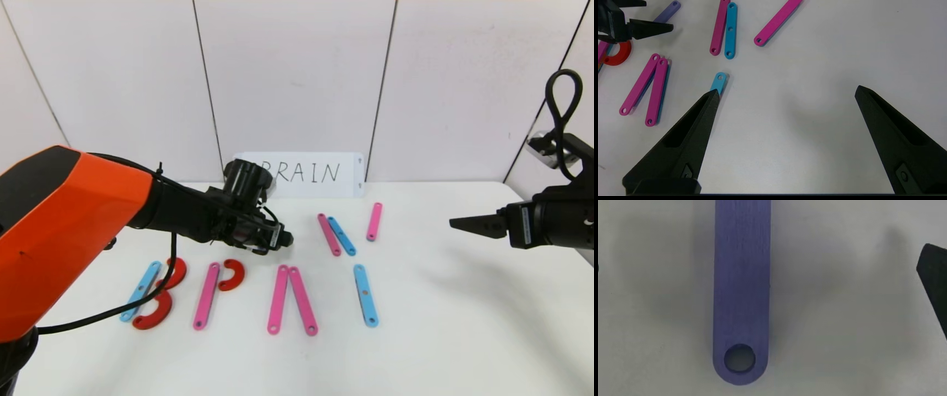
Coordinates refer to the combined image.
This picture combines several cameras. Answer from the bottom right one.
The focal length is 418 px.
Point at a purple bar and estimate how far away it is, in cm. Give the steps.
Pixel: (742, 246)
Opposite edges: (715, 247), (770, 248)
Size in the image = √((770 − 715)² + (248 − 247)²) = 55 px
Physical size ≈ 1.8 cm
Depth = focal length × physical size ÷ size in the image = 418 × 1.8 ÷ 55 = 13.7 cm
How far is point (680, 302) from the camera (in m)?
0.139
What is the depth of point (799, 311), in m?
0.140
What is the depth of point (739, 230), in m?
0.133
